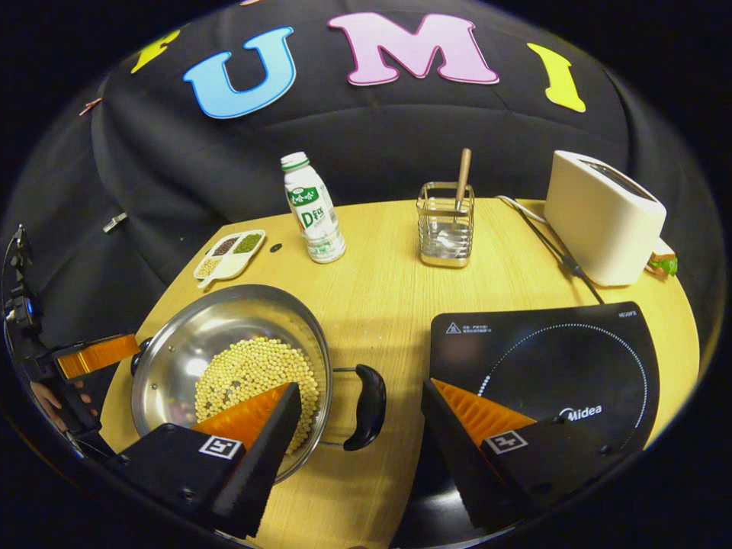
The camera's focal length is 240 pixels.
- What's the length of the vector from the black induction cooktop at pixel column 547, row 366 to the wooden stick at pixel column 463, row 175?
- The real-world distance between the black induction cooktop and the wooden stick is approximately 317 mm.
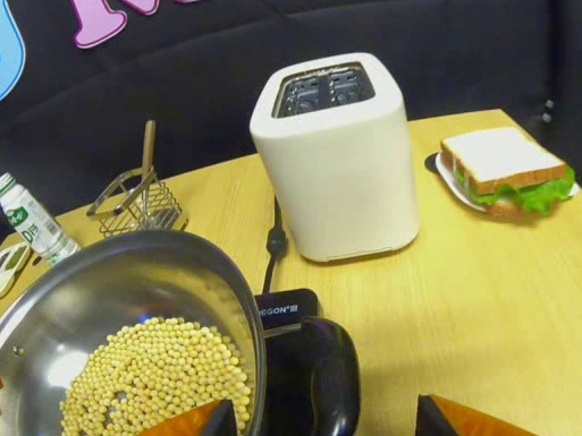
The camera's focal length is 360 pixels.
- What's the length of the vector from the white toaster at pixel column 336, row 157 to the sandwich plate at pixel column 504, row 173?
- The real-world distance between the white toaster and the sandwich plate is approximately 165 mm.
